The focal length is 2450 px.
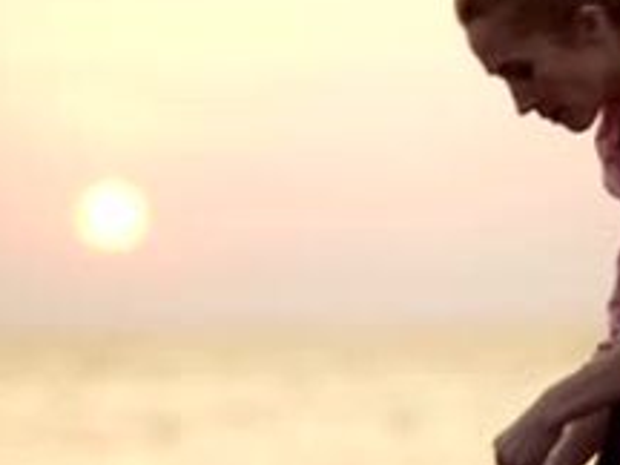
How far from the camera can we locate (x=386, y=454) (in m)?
29.3

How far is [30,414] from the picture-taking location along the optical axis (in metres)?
46.9

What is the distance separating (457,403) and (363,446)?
1347cm

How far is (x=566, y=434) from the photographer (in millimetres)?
3937

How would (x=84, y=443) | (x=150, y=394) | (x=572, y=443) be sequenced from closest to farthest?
(x=572, y=443)
(x=84, y=443)
(x=150, y=394)

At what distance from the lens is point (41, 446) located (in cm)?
3471

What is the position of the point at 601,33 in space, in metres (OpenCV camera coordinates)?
(0.44, -0.30, 3.66)

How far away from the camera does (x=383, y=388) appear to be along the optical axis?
5549 cm

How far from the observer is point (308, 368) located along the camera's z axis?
76587mm

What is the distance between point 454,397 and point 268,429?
33.7ft

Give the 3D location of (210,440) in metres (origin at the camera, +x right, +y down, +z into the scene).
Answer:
(-1.40, 2.95, 34.92)

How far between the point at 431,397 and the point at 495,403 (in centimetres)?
442

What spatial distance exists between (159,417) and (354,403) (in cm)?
538

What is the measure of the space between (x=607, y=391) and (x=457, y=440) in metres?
28.1

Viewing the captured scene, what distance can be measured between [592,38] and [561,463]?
2.31 feet

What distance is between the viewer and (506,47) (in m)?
3.69

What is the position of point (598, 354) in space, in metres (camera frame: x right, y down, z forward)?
(0.43, 0.18, 3.65)

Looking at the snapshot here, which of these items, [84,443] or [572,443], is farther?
[84,443]

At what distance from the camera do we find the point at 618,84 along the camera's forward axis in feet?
12.1

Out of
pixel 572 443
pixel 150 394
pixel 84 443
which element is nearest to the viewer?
pixel 572 443

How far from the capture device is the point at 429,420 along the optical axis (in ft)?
125

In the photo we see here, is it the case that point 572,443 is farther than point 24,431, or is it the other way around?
point 24,431
